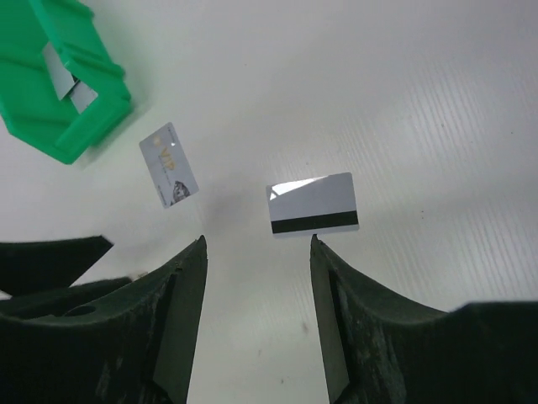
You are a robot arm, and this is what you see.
How far ahead, along the approach direction, is the silver-grey credit card at [163, 153] from the gripper fingers?
Approx. 0.205 meters.
Under 0.3 meters from my fingertips to the green bin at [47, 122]?
No.
Must the jaws be moved left so they line up with the silver-grey credit card at [163, 153]?
Yes.
